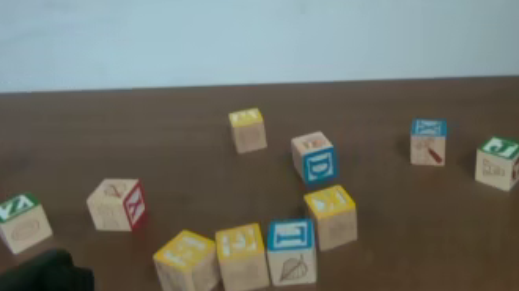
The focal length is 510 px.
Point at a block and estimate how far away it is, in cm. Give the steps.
Location: (184, 260)
Endpoints: (164, 290), (213, 241)
Size in the image = √((213 − 164)² + (290 − 241)²) = 69 px
True size ≈ 4.6 cm
Distance = focal length × true size ÷ size in the image = 510 × 4.6 ÷ 69 = 34.0 cm
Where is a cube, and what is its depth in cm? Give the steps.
Location: (331, 205)
Endpoints: (326, 190), (342, 244)
Size in the image = √((342 − 326)² + (244 − 190)²) = 56 px
True size ≈ 4.1 cm
Distance = focal length × true size ÷ size in the image = 510 × 4.1 ÷ 56 = 37.3 cm
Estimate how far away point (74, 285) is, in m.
0.09
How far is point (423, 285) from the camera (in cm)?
33.6
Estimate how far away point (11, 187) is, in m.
0.48
